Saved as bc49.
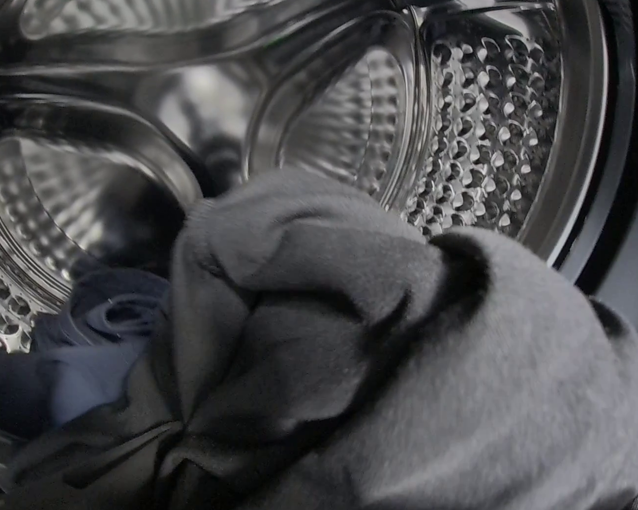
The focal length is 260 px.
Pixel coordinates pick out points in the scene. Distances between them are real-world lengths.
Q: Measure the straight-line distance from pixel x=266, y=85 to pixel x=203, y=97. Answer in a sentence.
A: Pixel x=203, y=97 lies at a distance from pixel x=266, y=85 of about 5.3 cm.
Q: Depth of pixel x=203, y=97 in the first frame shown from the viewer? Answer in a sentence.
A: The range from the camera to pixel x=203, y=97 in the first frame shown is 18.5 cm.
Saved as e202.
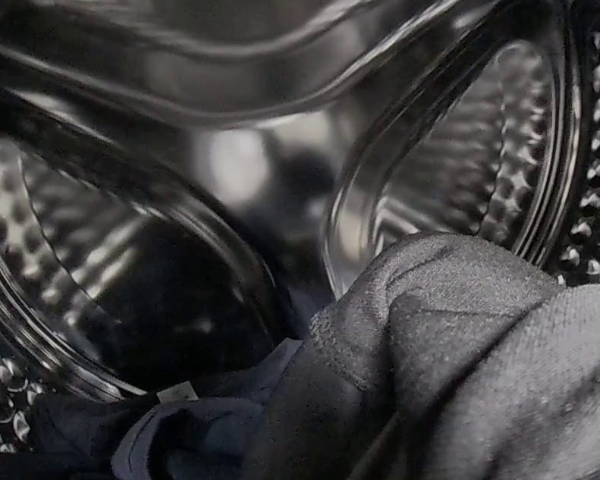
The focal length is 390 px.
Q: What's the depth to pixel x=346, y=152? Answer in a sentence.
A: Seen from the camera, pixel x=346, y=152 lies at a depth of 24.7 cm.
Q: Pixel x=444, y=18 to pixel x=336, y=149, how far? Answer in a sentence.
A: The 3D distance between pixel x=444, y=18 and pixel x=336, y=149 comes to 11.5 cm.
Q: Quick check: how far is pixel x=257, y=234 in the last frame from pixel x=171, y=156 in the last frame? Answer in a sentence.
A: The distance of pixel x=257, y=234 in the last frame from pixel x=171, y=156 in the last frame is about 7.2 cm.
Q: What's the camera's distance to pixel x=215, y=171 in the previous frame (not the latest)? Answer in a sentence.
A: The depth at pixel x=215, y=171 in the previous frame (not the latest) is 21.5 cm.
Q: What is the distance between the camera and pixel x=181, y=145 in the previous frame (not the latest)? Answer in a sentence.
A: Pixel x=181, y=145 in the previous frame (not the latest) appears at a camera distance of 19.5 cm.
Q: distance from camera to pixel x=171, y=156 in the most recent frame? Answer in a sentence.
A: Relative to the camera, pixel x=171, y=156 in the most recent frame sits at a depth of 25.3 cm.
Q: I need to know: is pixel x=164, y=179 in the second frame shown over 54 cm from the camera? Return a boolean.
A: False
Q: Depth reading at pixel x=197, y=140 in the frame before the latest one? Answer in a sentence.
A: The depth at pixel x=197, y=140 in the frame before the latest one is 19.8 cm.
